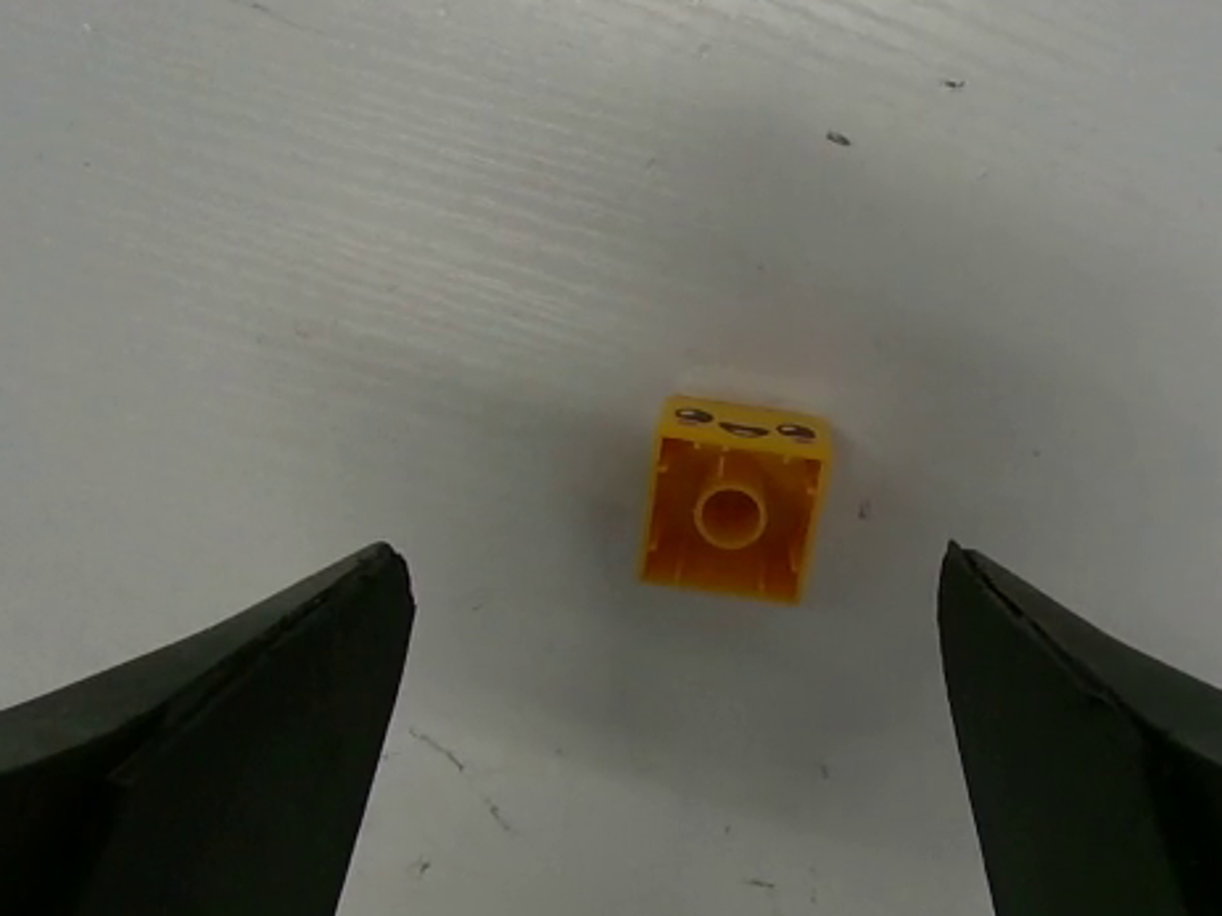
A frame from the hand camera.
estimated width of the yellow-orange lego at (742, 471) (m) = 0.031
